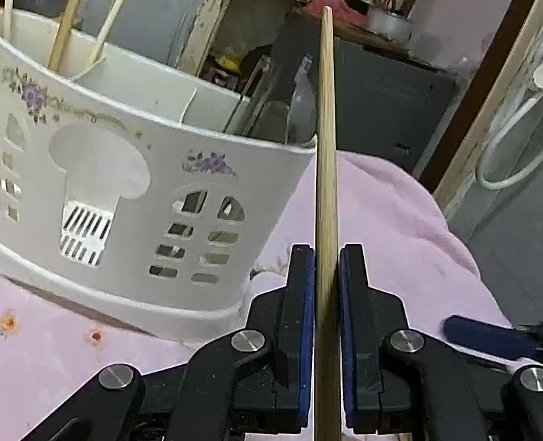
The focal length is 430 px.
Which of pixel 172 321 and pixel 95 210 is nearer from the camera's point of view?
pixel 172 321

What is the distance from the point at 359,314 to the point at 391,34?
5.084ft

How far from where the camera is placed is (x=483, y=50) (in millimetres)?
1180

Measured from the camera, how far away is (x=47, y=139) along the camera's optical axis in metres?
0.164

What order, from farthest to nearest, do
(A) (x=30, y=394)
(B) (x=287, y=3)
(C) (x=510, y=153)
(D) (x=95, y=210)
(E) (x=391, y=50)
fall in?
(B) (x=287, y=3)
(E) (x=391, y=50)
(C) (x=510, y=153)
(D) (x=95, y=210)
(A) (x=30, y=394)

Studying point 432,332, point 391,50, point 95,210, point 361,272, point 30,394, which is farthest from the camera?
point 391,50

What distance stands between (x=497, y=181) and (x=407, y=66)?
0.464m

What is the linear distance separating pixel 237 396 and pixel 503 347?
19.4 centimetres

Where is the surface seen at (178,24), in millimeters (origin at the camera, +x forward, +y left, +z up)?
(718, 181, 356)

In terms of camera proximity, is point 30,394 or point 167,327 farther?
point 167,327

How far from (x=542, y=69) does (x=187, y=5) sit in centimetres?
76.1

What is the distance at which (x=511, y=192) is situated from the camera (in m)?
0.973

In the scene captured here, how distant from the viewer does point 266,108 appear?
0.201m

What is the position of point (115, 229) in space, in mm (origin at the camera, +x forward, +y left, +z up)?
(190, 73, -6)

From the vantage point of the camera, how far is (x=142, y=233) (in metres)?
0.192

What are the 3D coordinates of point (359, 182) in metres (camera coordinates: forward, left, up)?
(0.492, -0.103, 0.044)

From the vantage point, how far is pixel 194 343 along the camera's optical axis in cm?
23.7

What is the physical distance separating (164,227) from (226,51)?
77.67 inches

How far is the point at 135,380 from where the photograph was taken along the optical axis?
0.245ft

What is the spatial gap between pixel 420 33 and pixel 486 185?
39.82 inches

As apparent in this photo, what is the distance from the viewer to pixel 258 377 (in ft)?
0.265

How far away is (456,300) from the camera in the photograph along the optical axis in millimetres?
374

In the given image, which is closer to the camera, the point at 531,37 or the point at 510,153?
the point at 531,37
